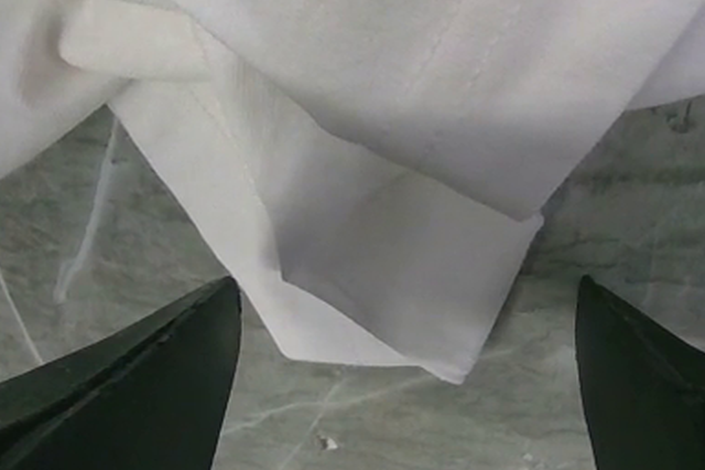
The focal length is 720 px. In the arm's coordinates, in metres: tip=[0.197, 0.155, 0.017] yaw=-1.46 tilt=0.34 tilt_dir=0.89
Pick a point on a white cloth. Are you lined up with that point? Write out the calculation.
White cloth: at (365, 2)
Where the gripper would land: (404, 298)
Error right in the picture ≈ 0.005 m (measured in the arm's xy plane; from this camera angle, the point appears left of the landing spot)
Error up in the picture ≈ 0.073 m
Picture right, in the arm's axes = (cos(yaw), sin(yaw)) = (cos(-1.46), sin(-1.46)) = (0.111, -0.994)
Picture up, in the arm's axes = (-sin(yaw), cos(yaw)) = (0.994, 0.111)
Move = error right × picture right + error up × picture up = 0.005 × (0.111, -0.994) + 0.073 × (0.994, 0.111) = (0.073, 0.003) m
Goal = tip + move = (0.197, 0.155) + (0.073, 0.003) = (0.270, 0.158) m
Distance to move = √(0.073² + 0.003²) = 0.073 m
Lined up (within 0.02 m)? 0.073 ≥ 0.02, so no
